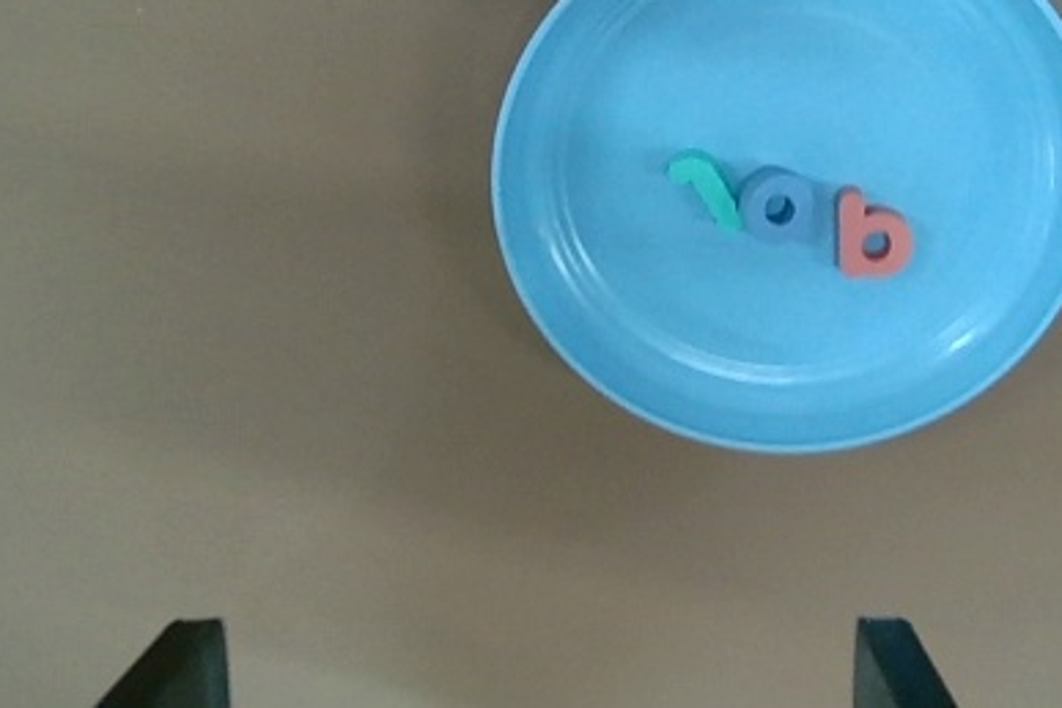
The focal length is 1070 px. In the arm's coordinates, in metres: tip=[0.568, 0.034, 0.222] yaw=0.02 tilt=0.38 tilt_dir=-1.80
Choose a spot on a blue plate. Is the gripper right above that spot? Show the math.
Blue plate: at (838, 37)
Spot straight below the gripper: (643, 133)
Error right in the image ≈ 0.064 m
Error up in the image ≈ 0.034 m
Image right, in the arm's axes = (cos(yaw), sin(yaw)) = (cos(0.02), sin(0.02)) = (1.000, 0.020)
Image up, in the arm's axes = (-sin(yaw), cos(yaw)) = (-0.020, 1.000)
Move = error right × image right + error up × image up = 0.064 × (1.000, 0.020) + 0.034 × (-0.020, 1.000) = (0.063, 0.035) m
Target = tip + move = (0.568, 0.034) + (0.063, 0.035) = (0.631, 0.069) m
Distance to move = √(0.063² + 0.035²) = 0.072 m
Lined up (within 0.02 m)? 0.072 ≥ 0.02, so no
